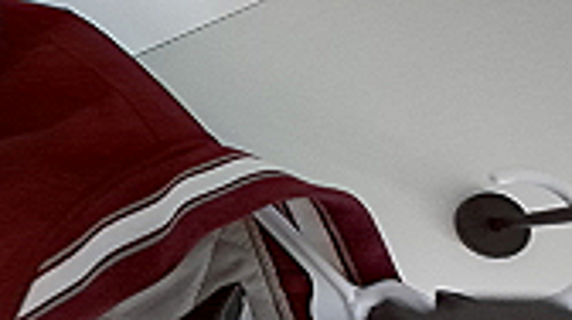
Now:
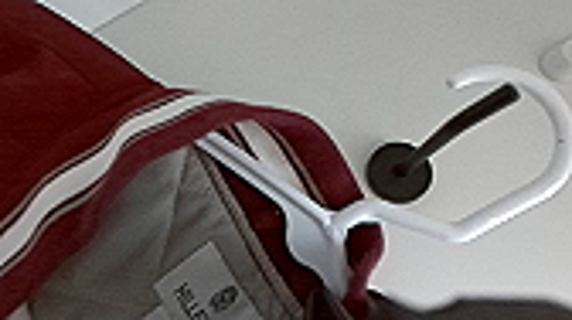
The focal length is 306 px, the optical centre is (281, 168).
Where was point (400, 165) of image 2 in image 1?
[497, 219]
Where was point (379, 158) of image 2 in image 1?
[472, 206]
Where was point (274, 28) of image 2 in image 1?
[378, 51]
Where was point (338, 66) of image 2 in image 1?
[441, 100]
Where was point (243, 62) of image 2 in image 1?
[341, 82]
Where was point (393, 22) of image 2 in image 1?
[509, 62]
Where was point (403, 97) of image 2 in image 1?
[508, 144]
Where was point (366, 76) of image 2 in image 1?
[469, 116]
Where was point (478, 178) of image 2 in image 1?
out of view
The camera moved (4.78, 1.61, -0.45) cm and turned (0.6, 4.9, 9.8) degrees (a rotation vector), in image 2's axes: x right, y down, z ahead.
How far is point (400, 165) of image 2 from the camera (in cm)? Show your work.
Same point in image 1: (497, 219)
Lens distortion: small
With the camera's turn undone = (497, 219) rotated by (-0.6, -4.9, -9.8) degrees = (466, 186)
Parallax in x = 466 - 400 = 66 px
Pixels from centre = 466 - 281 = 185 px
Depth = (focal length * move right - pixels from centre * move ahead) / parallax = (306 * 4.78 - 185 * (-0.45)) / 66 = (1462.68 - (-83.25)) / 66 = 1545.93 / 66 = 23.4 cm
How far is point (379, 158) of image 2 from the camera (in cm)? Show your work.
Same point in image 1: (472, 206)
Lens distortion: small
With the camera's turn undone = (472, 206) rotated by (-0.6, -4.9, -9.8) degrees = (441, 178)
Parallax in x = 441 - 379 = 62 px
Pixels from centre = 441 - 281 = 160 px
Depth = (focal length * move right - pixels from centre * move ahead) / parallax = (306 * 4.78 - 160 * (-0.45)) / 62 = (1462.68 - (-72)) / 62 = 1534.68 / 62 = 24.8 cm
